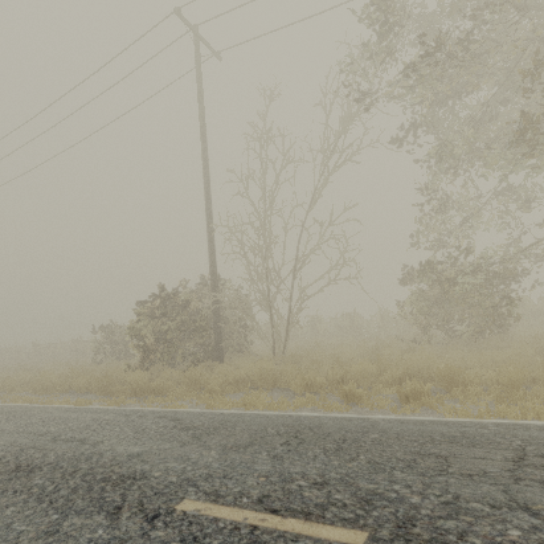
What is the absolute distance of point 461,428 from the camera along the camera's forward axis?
5169 millimetres

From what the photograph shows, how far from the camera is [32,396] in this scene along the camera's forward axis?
12.2 m

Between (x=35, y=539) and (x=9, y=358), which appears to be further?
(x=9, y=358)

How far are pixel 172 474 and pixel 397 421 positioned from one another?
3216mm

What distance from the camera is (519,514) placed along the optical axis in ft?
9.31

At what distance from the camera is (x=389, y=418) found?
5.91 metres

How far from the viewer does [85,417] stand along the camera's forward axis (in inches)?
285

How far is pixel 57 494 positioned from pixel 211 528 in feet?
5.80

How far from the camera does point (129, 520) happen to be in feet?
9.62

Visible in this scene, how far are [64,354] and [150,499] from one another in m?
28.3

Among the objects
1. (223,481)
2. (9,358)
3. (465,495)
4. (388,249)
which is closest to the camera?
(465,495)

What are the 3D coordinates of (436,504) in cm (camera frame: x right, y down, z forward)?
(117, 170, 302)

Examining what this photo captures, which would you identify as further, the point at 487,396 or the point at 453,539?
the point at 487,396

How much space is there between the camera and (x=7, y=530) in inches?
113

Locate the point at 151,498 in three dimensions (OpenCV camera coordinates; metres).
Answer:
(-1.04, 1.97, 3.32)

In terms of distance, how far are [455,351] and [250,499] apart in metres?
10.3

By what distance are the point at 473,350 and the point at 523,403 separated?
6034 millimetres

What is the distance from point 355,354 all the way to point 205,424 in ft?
27.3

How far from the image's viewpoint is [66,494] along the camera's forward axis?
3.50 metres

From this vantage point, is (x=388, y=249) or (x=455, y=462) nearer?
(x=455, y=462)

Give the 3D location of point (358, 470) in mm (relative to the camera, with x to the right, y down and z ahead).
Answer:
(774, 1836, 3774)

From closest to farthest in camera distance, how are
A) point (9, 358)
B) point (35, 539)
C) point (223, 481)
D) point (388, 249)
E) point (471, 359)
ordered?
1. point (35, 539)
2. point (223, 481)
3. point (471, 359)
4. point (9, 358)
5. point (388, 249)

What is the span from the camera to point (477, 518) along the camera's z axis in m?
2.80
